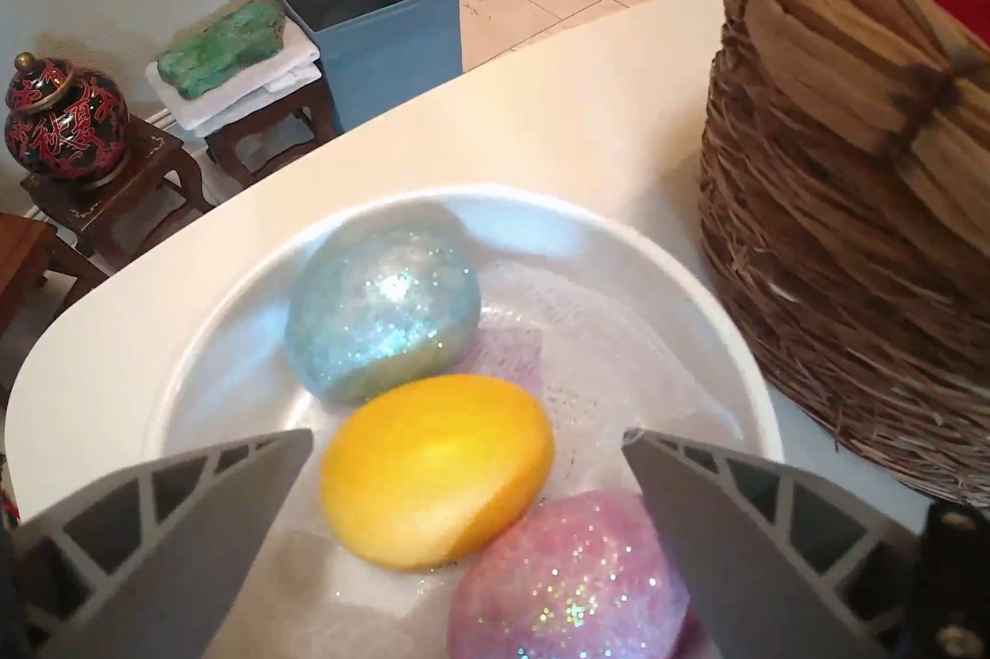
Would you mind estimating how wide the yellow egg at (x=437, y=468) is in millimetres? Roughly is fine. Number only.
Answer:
37
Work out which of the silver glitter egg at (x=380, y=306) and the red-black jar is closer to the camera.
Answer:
silver glitter egg
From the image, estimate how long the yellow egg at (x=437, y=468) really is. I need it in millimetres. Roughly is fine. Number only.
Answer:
51
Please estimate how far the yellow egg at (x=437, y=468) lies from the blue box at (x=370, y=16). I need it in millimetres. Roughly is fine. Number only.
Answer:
1102
